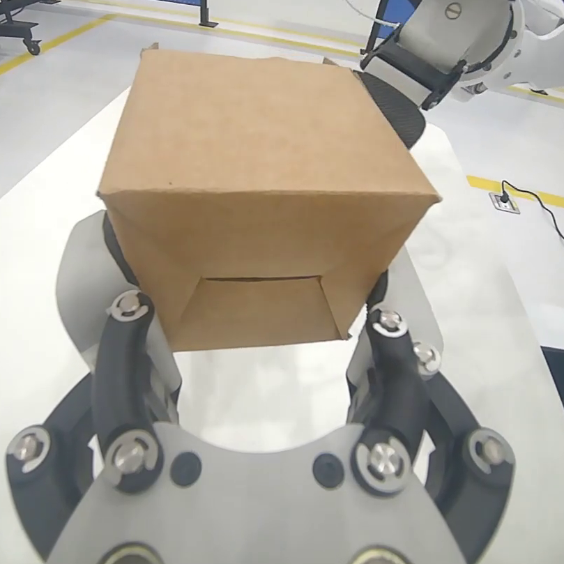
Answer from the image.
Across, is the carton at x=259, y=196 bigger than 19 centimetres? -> no
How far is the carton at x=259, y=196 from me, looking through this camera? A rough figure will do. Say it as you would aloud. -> eight centimetres
